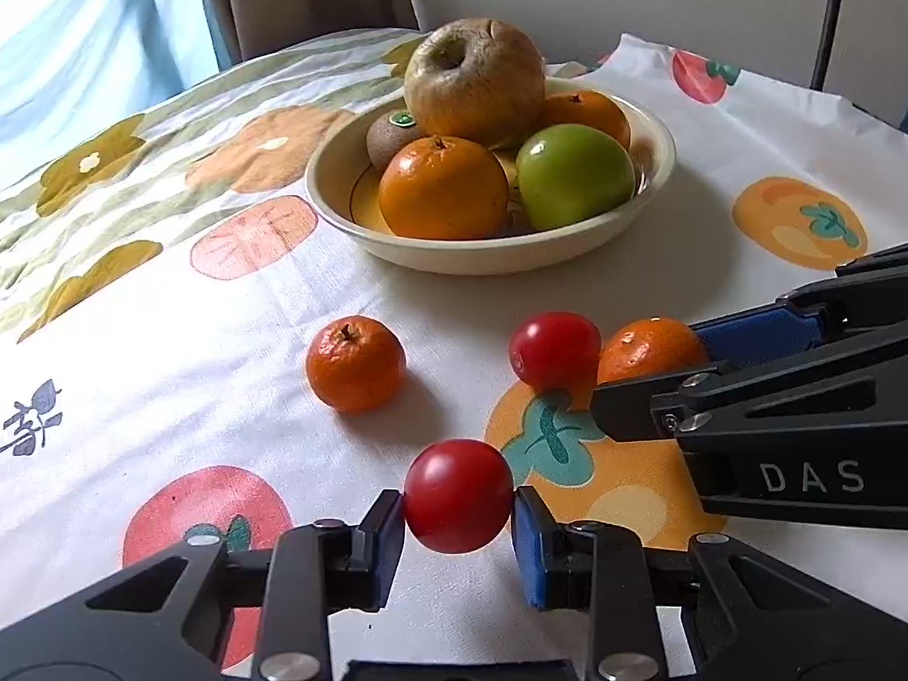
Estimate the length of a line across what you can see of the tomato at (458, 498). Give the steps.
Physical size ≈ 3.0 cm
Edge pixels: (458, 439), (458, 553)
Apparent size = 553 − 439 = 114 px
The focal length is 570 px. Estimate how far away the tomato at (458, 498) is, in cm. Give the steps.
Distance = focal length × physical size / apparent size = 570 × 3.0 / 114 = 15.0 cm
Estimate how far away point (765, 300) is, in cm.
24.1
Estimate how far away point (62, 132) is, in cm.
115.9
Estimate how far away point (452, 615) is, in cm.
17.0
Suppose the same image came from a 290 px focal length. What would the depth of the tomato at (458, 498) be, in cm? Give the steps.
Distance = focal length × physical size / apparent size = 290 × 3.0 / 114 = 7.6 cm
